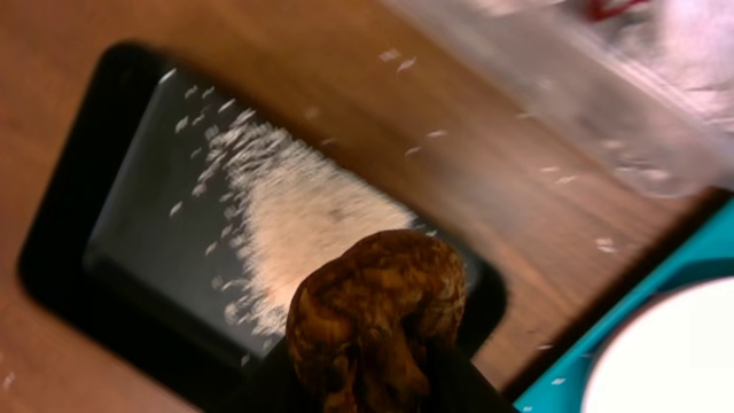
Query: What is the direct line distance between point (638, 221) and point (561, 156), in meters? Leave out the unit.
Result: 0.061
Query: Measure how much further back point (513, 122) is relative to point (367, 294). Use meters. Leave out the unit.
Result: 0.151
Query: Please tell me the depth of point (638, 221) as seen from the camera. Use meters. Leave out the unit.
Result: 0.223
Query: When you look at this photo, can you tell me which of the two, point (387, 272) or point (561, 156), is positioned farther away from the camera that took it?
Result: point (561, 156)
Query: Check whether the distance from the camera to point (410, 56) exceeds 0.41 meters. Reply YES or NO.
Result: NO
